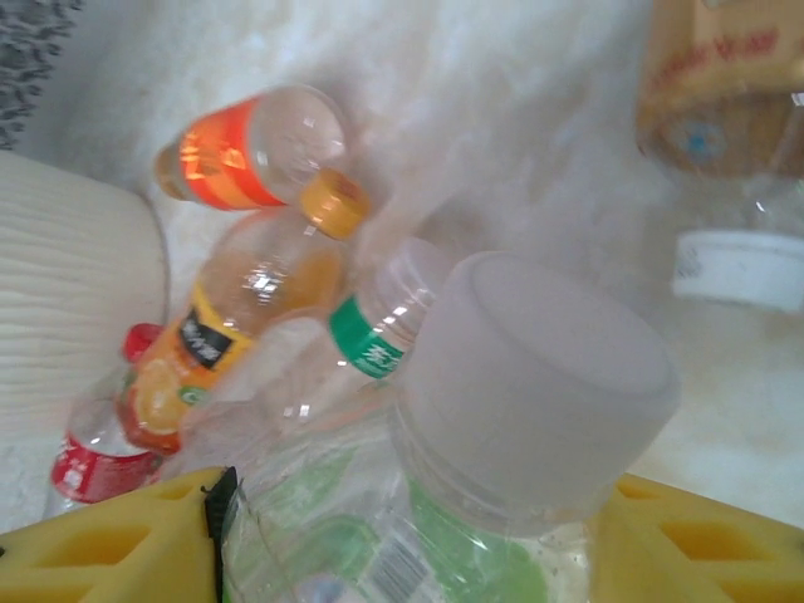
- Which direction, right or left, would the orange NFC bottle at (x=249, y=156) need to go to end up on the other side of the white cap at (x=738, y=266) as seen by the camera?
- Right.
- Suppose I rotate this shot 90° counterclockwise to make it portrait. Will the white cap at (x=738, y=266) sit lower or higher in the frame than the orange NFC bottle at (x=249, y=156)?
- Higher.
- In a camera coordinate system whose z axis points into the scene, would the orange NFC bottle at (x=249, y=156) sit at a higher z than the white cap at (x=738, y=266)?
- Yes.
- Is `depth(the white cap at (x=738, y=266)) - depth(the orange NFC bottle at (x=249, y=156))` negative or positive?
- Negative.
